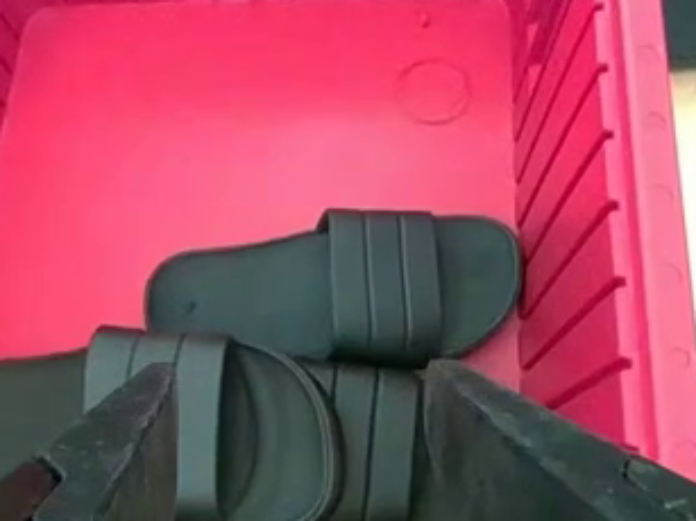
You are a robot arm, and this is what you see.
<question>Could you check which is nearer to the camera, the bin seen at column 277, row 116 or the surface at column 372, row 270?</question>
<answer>surface at column 372, row 270</answer>
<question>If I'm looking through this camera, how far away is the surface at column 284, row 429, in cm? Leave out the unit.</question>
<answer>38.4</answer>
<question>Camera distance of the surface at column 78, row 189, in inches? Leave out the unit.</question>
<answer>20.8</answer>
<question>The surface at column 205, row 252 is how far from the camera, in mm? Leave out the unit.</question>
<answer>490</answer>
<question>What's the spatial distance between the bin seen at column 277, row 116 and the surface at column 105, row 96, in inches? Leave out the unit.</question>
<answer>5.5</answer>
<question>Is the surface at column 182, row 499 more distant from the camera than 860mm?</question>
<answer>Nope</answer>
